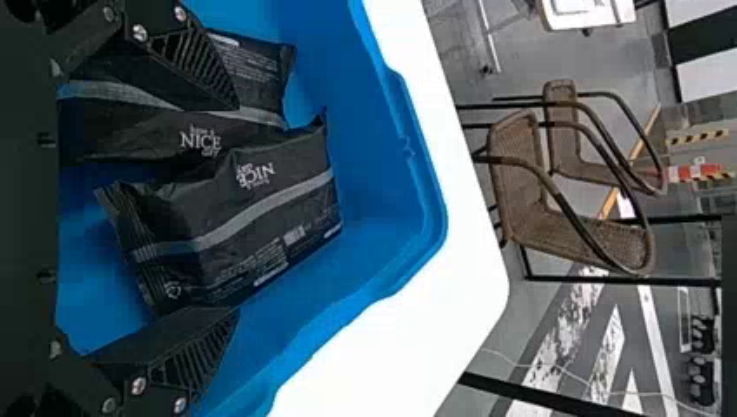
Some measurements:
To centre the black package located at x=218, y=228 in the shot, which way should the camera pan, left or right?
Left
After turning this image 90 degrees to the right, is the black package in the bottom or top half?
Top
